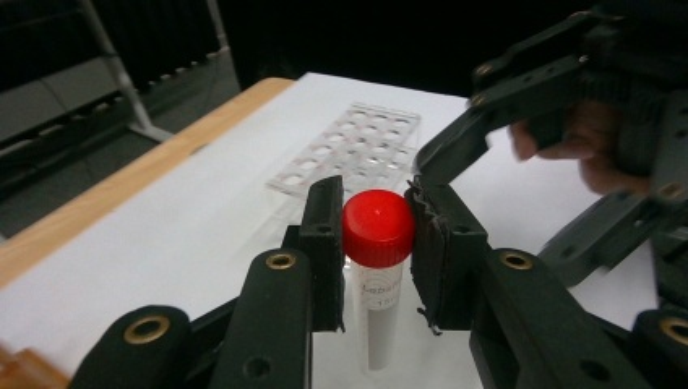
How far into the scene is the point at (156,102), counting from the camera? In centimeters, please. Round it. Number only.
200
Report the depth value at the point at (206,250). In centimeters, please. Round it. Number only.
34
Which one's nearer, the point at (359,247) or the point at (80,127)?
point at (359,247)
For the log: distance between the point at (43,341) and the point at (156,102)? In centimeters, please. Round it. Number only.
201
The point at (443,336) — depth? In centimeters, please. Round it. Number only.
26
